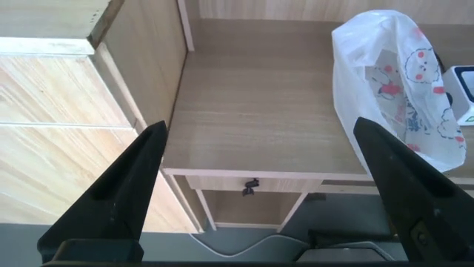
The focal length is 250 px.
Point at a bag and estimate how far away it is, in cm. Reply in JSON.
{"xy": [400, 81], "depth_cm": 52.1}
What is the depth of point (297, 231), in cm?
103.2
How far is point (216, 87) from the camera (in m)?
0.528
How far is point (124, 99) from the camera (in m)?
0.312
